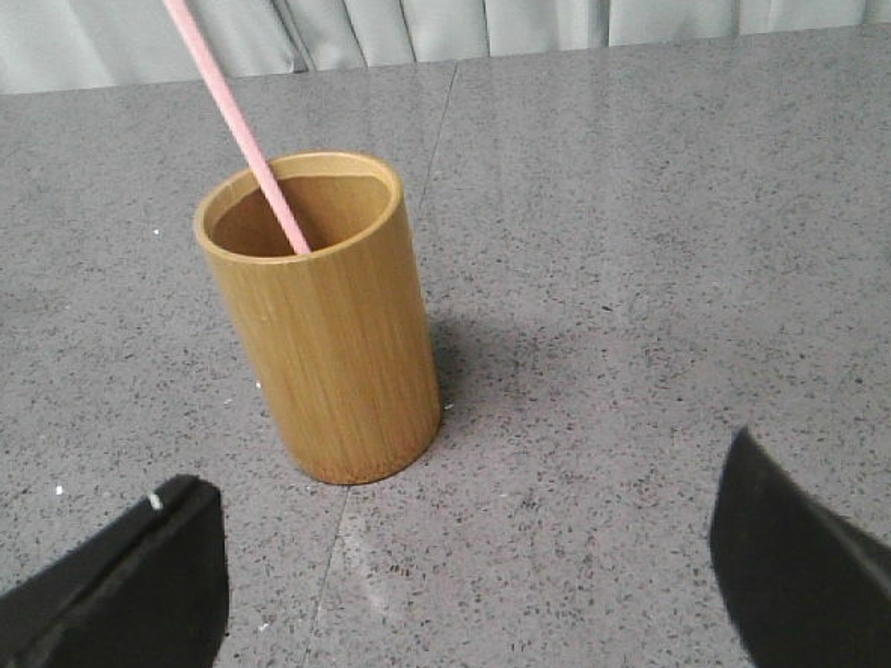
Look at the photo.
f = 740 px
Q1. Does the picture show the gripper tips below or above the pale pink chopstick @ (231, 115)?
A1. Below.

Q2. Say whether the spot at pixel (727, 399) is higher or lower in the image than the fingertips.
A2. Higher.

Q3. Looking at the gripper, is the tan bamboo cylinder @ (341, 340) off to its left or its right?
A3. Left.

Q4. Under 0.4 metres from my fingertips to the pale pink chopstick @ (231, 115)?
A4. Yes.

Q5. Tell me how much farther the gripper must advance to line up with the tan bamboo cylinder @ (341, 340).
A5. ~0.169 metres.

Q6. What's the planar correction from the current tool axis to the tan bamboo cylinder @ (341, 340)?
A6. Left: 0.046 metres, down: 0.037 metres.

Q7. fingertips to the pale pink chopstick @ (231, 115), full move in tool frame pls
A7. Left: 0.093 metres, up: 0.043 metres, forward: 0.214 metres.

